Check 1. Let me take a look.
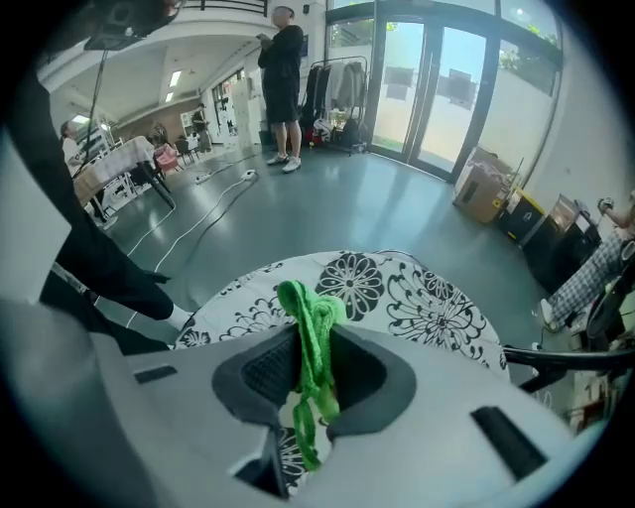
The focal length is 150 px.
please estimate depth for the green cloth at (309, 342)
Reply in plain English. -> I'd estimate 0.09 m.
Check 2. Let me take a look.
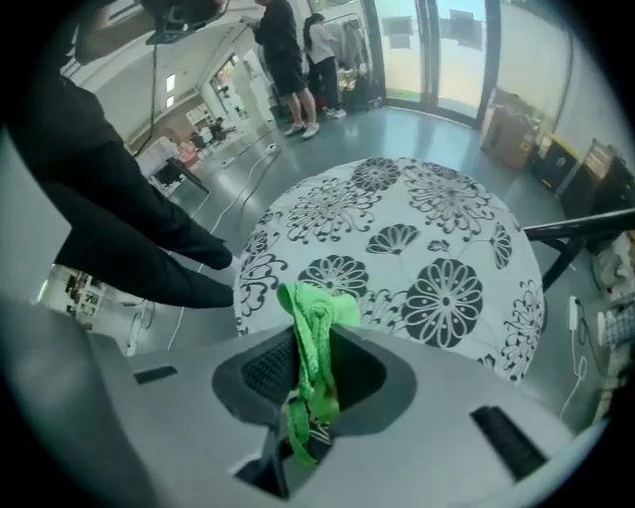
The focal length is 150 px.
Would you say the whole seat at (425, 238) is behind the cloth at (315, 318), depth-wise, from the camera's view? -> yep
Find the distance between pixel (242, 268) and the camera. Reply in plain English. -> Estimated at 0.18 m.
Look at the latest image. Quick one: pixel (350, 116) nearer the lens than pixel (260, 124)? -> yep
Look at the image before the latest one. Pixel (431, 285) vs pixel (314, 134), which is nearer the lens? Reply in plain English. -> Looks like pixel (431, 285).
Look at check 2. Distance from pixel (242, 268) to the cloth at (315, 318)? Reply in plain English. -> Approximately 0.13 m.
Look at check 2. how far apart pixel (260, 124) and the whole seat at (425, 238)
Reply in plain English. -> It comes to 3.85 m.
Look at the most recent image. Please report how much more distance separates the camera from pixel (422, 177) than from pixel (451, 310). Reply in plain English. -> Roughly 0.08 m.
